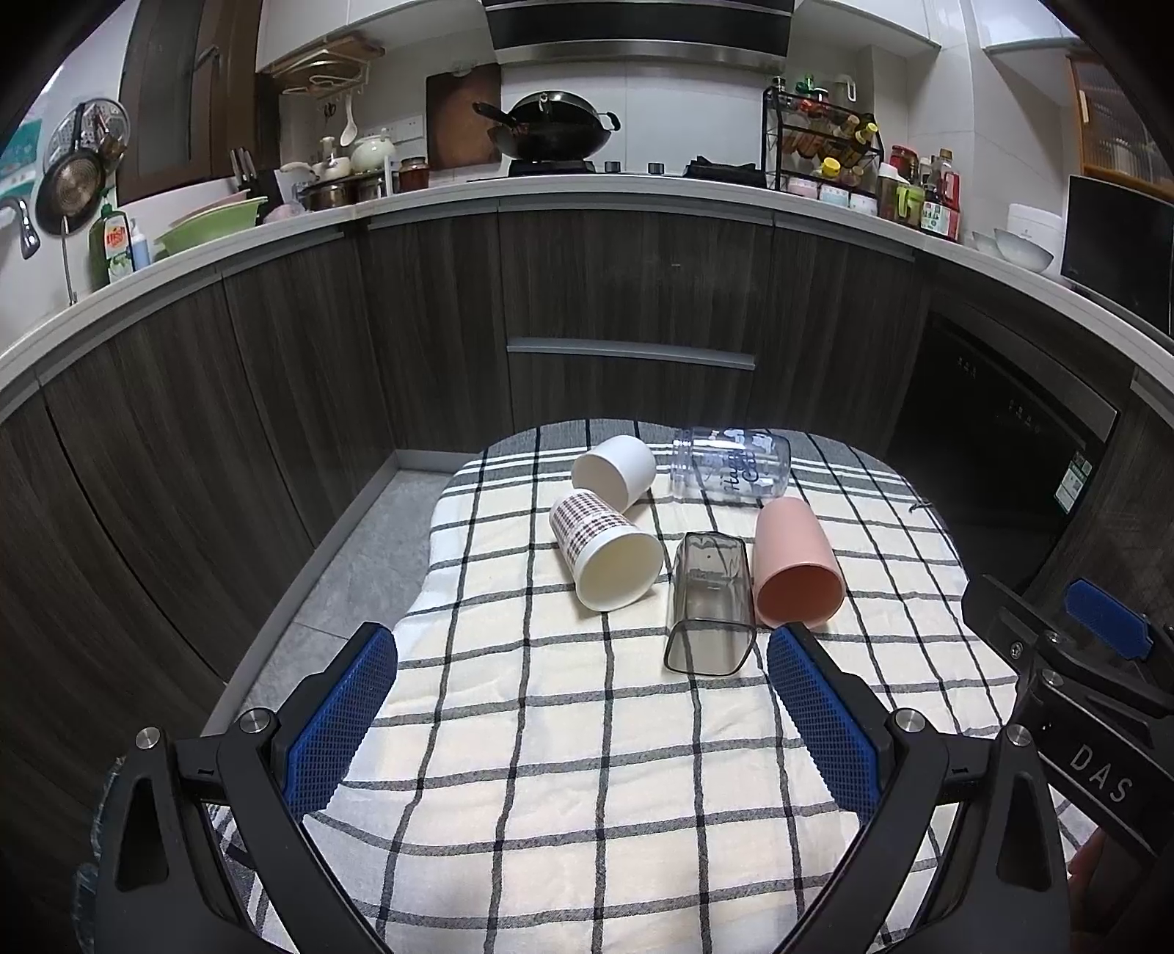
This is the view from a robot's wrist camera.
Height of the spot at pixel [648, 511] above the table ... 0 mm
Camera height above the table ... 291 mm
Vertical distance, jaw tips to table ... 183 mm
